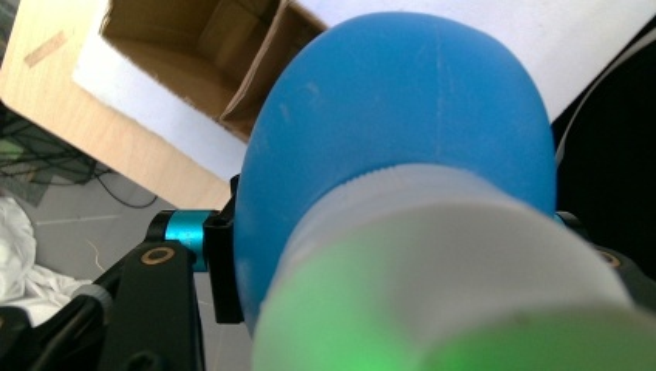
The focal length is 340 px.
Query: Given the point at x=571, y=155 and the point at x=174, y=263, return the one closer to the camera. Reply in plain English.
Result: The point at x=174, y=263, by the look of it.
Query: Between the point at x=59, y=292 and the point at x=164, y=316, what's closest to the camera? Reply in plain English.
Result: The closer one is the point at x=164, y=316.
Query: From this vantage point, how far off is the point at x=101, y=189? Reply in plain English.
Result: 1.266 metres, roughly.
